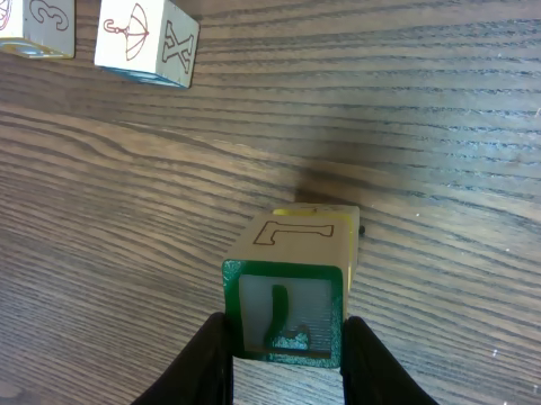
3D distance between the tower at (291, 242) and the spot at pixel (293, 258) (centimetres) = 1.0
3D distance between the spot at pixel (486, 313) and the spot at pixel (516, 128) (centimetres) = 7.6
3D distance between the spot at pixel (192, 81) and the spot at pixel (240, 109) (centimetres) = 2.8
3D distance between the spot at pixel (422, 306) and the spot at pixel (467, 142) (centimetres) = 7.1
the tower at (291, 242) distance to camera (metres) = 0.099
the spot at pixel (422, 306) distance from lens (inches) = 6.0
